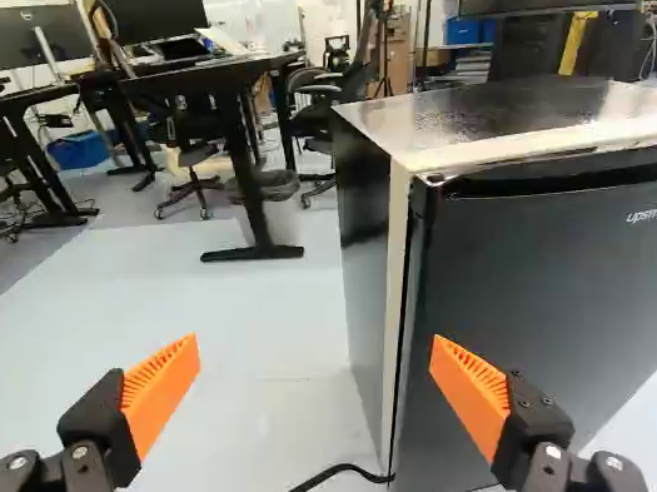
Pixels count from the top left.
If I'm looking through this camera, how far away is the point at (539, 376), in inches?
16.6 in
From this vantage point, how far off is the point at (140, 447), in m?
0.112 m
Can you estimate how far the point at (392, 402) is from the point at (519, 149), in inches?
15.9 in
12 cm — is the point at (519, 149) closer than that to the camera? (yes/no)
no
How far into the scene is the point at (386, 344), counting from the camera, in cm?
45.6 cm
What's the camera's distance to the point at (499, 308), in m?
0.328 m
